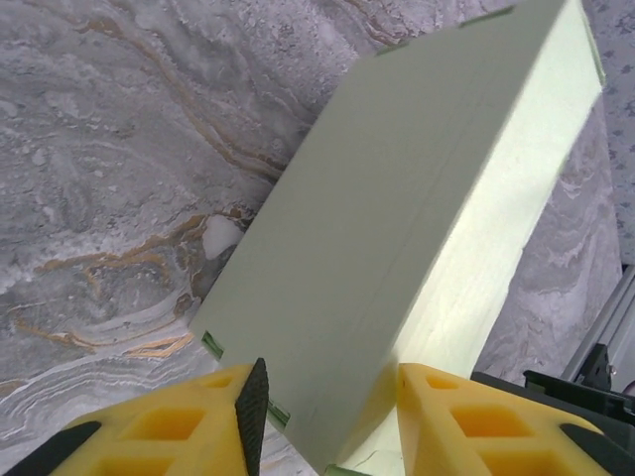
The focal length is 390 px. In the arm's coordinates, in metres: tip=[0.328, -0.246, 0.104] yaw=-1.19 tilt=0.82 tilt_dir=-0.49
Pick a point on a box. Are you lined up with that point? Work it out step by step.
Box: at (397, 198)
Where the gripper would land, going straight down: (315, 380)
Gap right in the image ≈ 0.029 m
Gap up in the image ≈ 0.048 m
Image right, in the arm's axes = (cos(yaw), sin(yaw)) = (cos(-1.19), sin(-1.19)) = (0.372, -0.928)
Image up, in the arm's axes = (-sin(yaw), cos(yaw)) = (0.928, 0.372)
Move = gap right × image right + gap up × image up = 0.029 × (0.372, -0.928) + 0.048 × (0.928, 0.372) = (0.055, -0.009) m
Target = tip + move = (0.328, -0.246) + (0.055, -0.009) = (0.383, -0.255) m
Distance to move = √(0.055² + (-0.009)²) = 0.056 m
Lined up (within 0.02 m)? 0.056 ≥ 0.02, so no
